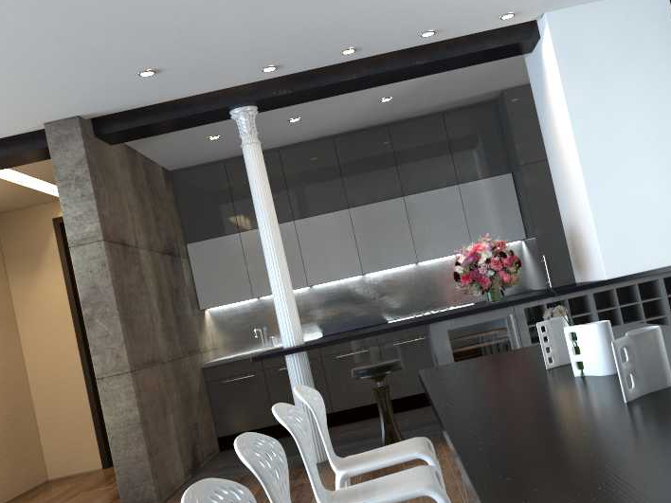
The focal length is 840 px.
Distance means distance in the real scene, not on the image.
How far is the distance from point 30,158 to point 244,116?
1810 mm

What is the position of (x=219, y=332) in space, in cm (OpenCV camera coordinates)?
(-129, 90, 937)

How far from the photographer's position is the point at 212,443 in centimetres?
830

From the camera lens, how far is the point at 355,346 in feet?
27.9

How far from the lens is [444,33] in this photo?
631 centimetres

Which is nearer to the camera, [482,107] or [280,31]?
[280,31]

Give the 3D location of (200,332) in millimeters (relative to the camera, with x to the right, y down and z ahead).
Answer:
(-1415, 847, 8871)

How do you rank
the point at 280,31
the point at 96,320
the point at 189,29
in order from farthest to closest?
1. the point at 96,320
2. the point at 280,31
3. the point at 189,29

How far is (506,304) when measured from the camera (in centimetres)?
619

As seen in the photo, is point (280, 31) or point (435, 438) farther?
point (435, 438)

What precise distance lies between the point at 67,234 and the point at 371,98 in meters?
3.01

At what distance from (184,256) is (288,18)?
4098 mm

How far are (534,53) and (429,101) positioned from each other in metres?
1.70

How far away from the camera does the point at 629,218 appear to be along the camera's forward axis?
618cm

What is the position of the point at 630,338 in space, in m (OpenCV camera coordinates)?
(0.80, 0.24, 2.24)

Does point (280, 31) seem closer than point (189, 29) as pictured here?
No

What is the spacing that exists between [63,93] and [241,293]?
359cm

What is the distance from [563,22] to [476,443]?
16.3 feet

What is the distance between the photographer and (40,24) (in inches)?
183

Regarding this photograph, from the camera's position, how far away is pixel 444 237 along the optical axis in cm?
891

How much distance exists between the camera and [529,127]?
27.9 feet

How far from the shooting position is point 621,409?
2094mm

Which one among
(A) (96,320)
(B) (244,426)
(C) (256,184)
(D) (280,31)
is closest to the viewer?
(D) (280,31)
